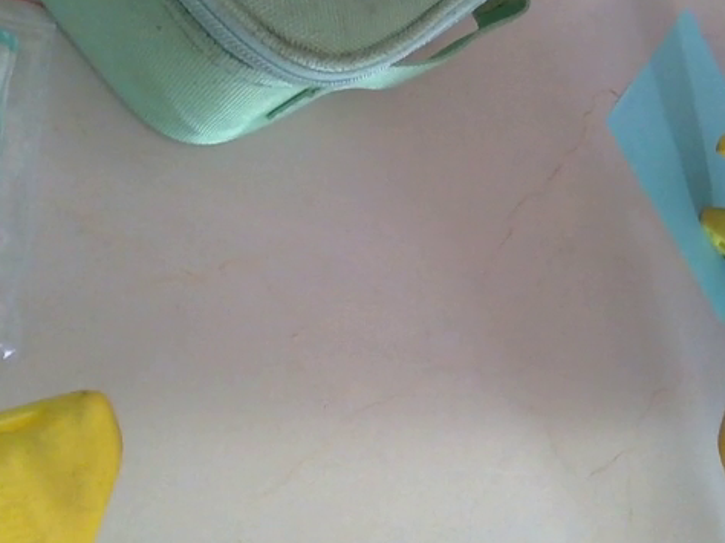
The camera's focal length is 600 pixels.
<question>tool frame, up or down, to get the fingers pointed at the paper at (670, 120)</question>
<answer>down</answer>
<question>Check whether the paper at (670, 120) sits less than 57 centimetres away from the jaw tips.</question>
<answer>yes</answer>
